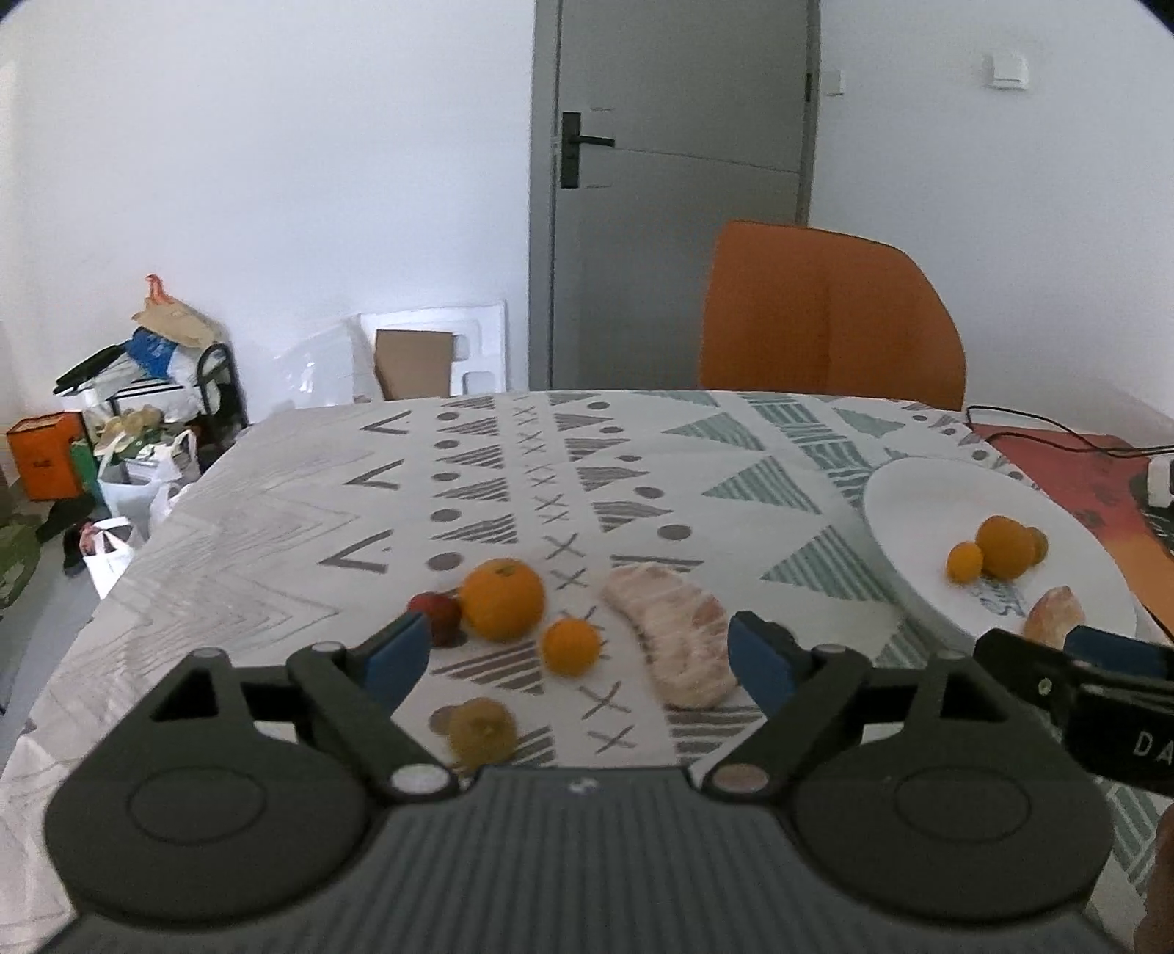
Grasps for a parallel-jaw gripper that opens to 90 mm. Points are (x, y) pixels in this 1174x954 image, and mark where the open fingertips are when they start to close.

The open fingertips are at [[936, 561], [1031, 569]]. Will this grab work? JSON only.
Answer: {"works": true}

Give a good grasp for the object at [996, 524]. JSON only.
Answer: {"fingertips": [[967, 536], [1001, 586]]}

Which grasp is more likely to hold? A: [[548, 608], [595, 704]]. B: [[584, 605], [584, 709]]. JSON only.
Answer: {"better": "B", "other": "blocked"}

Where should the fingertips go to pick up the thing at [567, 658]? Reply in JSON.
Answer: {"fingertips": [[522, 702], [600, 605]]}

